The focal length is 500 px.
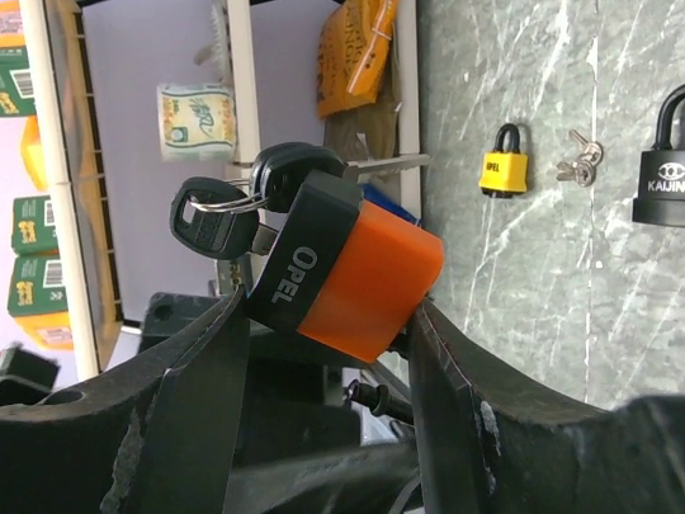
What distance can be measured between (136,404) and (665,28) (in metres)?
0.39

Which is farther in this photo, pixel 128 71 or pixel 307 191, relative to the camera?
pixel 128 71

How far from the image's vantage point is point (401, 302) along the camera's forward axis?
134mm

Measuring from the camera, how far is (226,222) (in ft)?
0.47

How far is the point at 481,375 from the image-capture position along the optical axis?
0.08m

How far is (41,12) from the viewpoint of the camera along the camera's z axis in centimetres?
49.3

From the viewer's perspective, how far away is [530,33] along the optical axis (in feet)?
1.43

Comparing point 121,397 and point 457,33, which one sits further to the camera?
point 457,33

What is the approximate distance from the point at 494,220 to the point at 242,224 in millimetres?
419

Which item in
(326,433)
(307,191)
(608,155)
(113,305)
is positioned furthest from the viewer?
(113,305)

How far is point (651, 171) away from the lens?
1.027ft

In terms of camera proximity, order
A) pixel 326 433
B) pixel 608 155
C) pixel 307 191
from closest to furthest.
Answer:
1. pixel 307 191
2. pixel 326 433
3. pixel 608 155

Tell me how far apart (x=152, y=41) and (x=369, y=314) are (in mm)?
703

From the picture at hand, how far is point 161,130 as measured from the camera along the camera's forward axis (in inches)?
23.74

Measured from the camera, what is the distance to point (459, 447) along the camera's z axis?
7.1 centimetres

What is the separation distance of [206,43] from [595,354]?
2.117ft

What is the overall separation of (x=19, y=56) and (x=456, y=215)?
0.51m

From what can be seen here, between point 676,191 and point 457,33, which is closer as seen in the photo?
point 676,191

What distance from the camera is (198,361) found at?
9.3 centimetres

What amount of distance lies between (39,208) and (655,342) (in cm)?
65.4

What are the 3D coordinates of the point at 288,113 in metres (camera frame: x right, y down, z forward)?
(-0.090, -0.239, 0.823)

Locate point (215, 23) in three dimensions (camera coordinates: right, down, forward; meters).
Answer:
(-0.151, -0.276, 0.578)

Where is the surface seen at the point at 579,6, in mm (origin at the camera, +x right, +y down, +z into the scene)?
(187, -197, 381)
